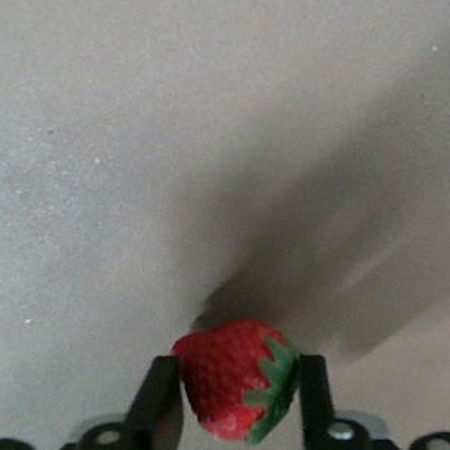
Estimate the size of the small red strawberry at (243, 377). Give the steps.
Physical size: about 3.0 cm
Endpoints: (225, 323), (263, 436)
Apparent size = sqrt((263 - 225)^2 + (436 - 323)^2) = 119 px
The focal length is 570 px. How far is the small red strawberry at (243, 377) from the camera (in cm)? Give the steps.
Depth = focal length * physical size / apparent size = 570 * 3.0 / 119 = 14.4 cm
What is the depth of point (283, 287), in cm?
16.5
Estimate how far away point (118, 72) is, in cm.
14.8
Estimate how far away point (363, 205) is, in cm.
15.7
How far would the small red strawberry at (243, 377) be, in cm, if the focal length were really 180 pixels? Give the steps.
Depth = focal length * physical size / apparent size = 180 * 3.0 / 119 = 4.5 cm
